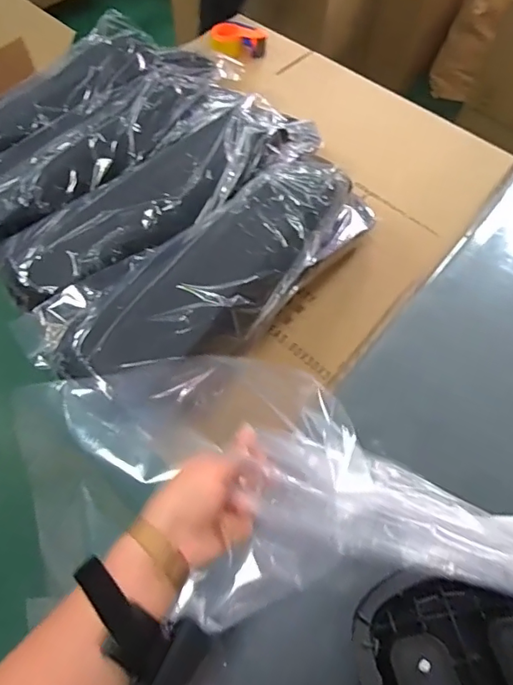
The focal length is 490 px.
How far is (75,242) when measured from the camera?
0.768 metres

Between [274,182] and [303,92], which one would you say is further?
[303,92]

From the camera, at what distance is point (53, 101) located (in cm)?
95.1

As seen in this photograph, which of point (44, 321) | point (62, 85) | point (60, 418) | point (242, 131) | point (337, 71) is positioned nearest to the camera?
point (60, 418)

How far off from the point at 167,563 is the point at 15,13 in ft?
4.153

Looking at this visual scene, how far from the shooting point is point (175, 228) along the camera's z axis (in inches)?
32.27

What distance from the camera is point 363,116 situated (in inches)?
51.67

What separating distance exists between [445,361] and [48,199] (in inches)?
27.31

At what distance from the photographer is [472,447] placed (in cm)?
61.2

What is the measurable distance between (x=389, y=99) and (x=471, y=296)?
849mm

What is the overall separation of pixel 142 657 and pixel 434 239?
2.716 ft

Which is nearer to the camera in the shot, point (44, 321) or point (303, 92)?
point (44, 321)

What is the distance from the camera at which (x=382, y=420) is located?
0.607 metres

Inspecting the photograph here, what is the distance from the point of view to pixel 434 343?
65.0cm

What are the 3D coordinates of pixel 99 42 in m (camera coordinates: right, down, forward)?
(-0.335, -0.639, 0.941)

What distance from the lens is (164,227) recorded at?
80.8 cm

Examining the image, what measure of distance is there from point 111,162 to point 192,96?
22.5cm

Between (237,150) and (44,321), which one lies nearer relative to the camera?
(44,321)

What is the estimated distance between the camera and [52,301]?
0.749 metres

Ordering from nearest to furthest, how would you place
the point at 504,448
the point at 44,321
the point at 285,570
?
the point at 285,570 < the point at 504,448 < the point at 44,321

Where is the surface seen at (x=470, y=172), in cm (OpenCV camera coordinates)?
(56.5, -45.6, 130.0)

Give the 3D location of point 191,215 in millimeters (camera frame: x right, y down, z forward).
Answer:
(-116, -225, 831)

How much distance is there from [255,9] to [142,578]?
1.707 m
